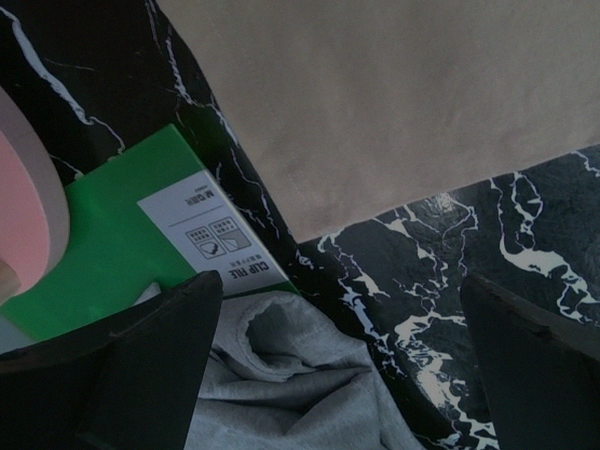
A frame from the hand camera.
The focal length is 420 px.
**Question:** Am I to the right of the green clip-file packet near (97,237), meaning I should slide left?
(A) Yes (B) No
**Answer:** (A)

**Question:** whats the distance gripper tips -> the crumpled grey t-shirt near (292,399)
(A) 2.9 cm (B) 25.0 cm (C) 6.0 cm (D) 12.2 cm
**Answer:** (D)

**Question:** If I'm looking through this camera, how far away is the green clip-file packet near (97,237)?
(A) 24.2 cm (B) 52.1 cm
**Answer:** (A)

